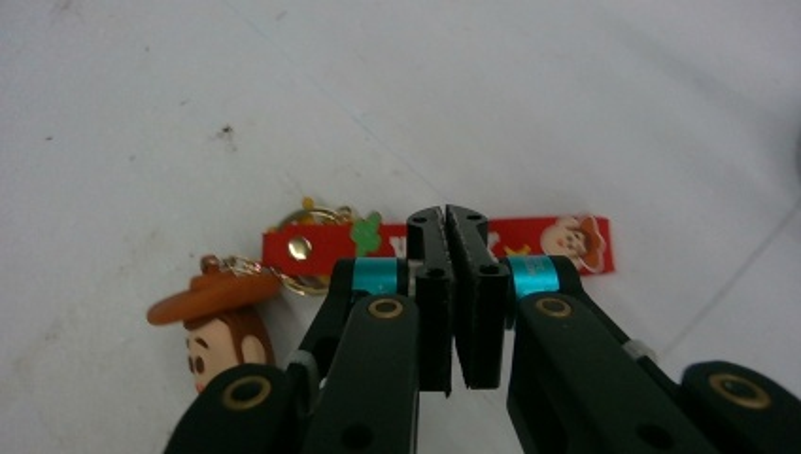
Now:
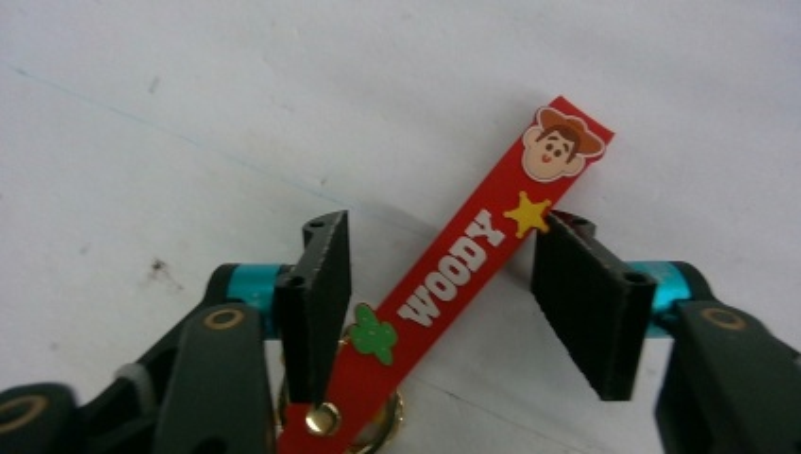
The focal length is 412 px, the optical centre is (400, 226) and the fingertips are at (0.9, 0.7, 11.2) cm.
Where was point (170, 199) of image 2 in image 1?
[257, 90]
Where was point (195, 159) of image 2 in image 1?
[285, 70]
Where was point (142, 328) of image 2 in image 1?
[195, 166]
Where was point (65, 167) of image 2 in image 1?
[198, 46]
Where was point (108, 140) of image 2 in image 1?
[234, 39]
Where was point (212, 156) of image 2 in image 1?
[298, 72]
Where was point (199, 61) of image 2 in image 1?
[317, 10]
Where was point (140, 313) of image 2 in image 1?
[199, 156]
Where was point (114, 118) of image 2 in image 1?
[245, 26]
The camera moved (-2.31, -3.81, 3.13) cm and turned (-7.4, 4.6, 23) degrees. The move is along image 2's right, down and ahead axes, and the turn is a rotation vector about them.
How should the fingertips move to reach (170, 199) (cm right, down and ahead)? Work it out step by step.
Match in image 1: (257, 90)
Lens distortion: small
With the camera's turn undone = (257, 90) rotated by (7.4, -4.6, -23) degrees = (155, 104)
Disparity in y = 104 - 199 = -95 px
Pixels from centre = 104 - 226 = -122 px
Depth = (focal length · move down - pixels from centre · move ahead) / disparity = (412 · (-3.81) - (-122) · 3.13) / (-95) = (-1569.72 - (-381.86)) / (-95) = -1187.86 / (-95) = 12.5 cm
Right of the camera = (x - centre x) · depth / focal length = (170 - 400) · 12.5 / 412 = -7.0 cm
Down from the camera = (y - centre y) · depth / focal length = (199 - 226) · 12.5 / 412 = -0.8 cm
From the fingertips = (right, down, depth) - fingertips = (-7.0, -0.8, 12.5) - (0.9, 0.7, 11.2) = (-7.9, -1.5, 1.3) cm
Is that point where the fingertips would close? no
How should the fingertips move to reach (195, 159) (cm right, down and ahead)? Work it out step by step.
Match in image 1: (285, 70)
Lens distortion: small
With the camera's turn undone = (285, 70) rotated by (7.4, -4.6, -23) degrees = (174, 72)
Disparity in y = 72 - 159 = -87 px
Pixels from centre = 72 - 226 = -154 px
Depth = (focal length · move down - pixels from centre · move ahead) / disparity = (412 · (-3.81) - (-154) · 3.13) / (-87) = (-1569.72 - (-482.02)) / (-87) = -1087.7 / (-87) = 12.5 cm
Right of the camera = (x - centre x) · depth / focal length = (195 - 400) · 12.5 / 412 = -6.2 cm
Down from the camera = (y - centre y) · depth / focal length = (159 - 226) · 12.5 / 412 = -2.0 cm
From the fingertips = (right, down, depth) - fingertips = (-6.2, -2.0, 12.5) - (0.9, 0.7, 11.2) = (-7.1, -2.7, 1.3) cm
Is that point where the fingertips would close? no
